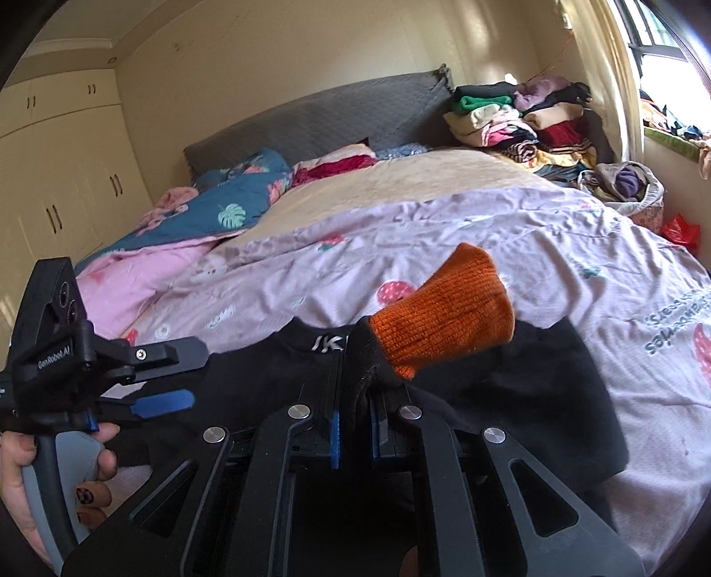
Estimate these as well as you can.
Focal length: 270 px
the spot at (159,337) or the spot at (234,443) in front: The spot at (234,443).
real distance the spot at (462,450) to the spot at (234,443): 63 millimetres.
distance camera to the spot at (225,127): 1795 millimetres.
